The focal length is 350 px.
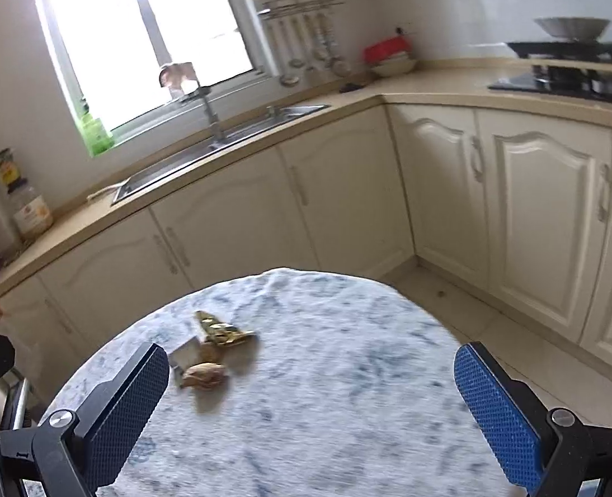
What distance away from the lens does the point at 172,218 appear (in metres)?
0.97

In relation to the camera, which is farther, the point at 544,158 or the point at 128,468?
the point at 544,158

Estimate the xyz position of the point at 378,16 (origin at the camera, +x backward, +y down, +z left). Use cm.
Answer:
(-154.3, -126.4, -39.3)

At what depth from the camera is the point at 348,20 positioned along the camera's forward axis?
1503mm

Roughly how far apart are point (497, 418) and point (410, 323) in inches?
10.68

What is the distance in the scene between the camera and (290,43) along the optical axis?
1451mm

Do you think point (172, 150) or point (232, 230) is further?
point (172, 150)

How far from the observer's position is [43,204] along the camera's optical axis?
114.2 centimetres

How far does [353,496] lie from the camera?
0.21 meters

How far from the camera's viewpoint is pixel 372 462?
8.99 inches

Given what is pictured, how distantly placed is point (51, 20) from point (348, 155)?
1.54m

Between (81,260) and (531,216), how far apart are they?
1.31 m

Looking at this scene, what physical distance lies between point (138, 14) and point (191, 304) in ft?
4.98

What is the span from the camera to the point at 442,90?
921 mm

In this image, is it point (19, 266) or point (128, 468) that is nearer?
point (128, 468)

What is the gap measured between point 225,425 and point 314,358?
0.375 feet

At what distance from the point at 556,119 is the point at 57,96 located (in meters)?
1.76

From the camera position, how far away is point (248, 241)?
43.22 inches

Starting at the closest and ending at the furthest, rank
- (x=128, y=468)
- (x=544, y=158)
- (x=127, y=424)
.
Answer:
(x=127, y=424), (x=128, y=468), (x=544, y=158)

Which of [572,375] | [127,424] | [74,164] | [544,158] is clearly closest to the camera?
[127,424]

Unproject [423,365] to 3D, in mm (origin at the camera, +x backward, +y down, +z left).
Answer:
(-291, 108, -108)

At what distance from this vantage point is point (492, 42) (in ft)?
3.65

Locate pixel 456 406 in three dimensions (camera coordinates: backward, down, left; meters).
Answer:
(-0.243, 0.131, -0.124)
